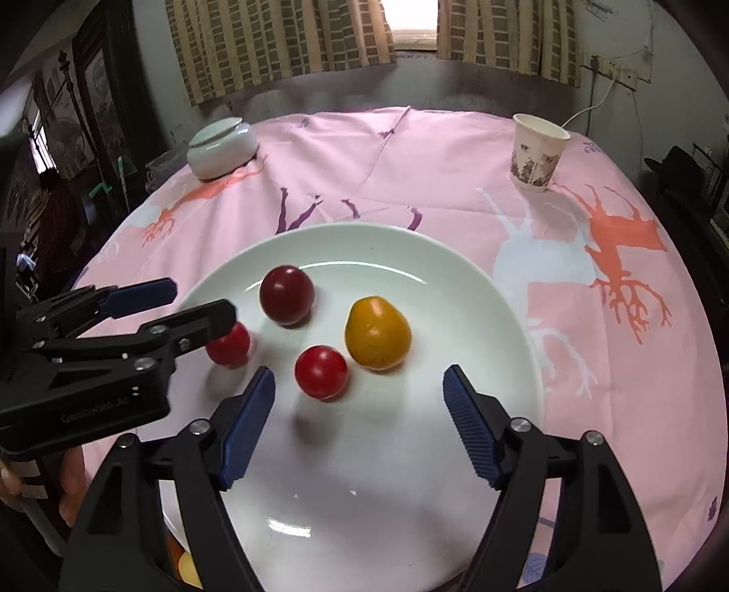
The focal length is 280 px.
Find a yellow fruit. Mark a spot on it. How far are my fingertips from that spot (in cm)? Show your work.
Where the fingertips would meet: at (362, 375), depth ≈ 12.9 cm
Yellow fruit: at (377, 333), depth ≈ 15.1 cm
Forward = object depth − fingertip depth = 15.1 − 12.9 = 2.2 cm
Right of the fingertips ≈ 0.8 cm
Down from the fingertips ≈ -1.8 cm
Total distance = √(forward² + right² + down²) = √(2.2² + 0.8² + (-1.8)²) = 3.0 cm
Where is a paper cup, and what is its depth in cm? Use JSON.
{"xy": [538, 153], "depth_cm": 23.5}
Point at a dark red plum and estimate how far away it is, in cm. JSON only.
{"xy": [287, 295], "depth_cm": 17.9}
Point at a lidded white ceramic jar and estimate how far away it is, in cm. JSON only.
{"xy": [222, 148], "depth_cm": 38.8}
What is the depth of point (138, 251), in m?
0.320
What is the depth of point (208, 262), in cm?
26.2
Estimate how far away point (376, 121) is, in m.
0.445
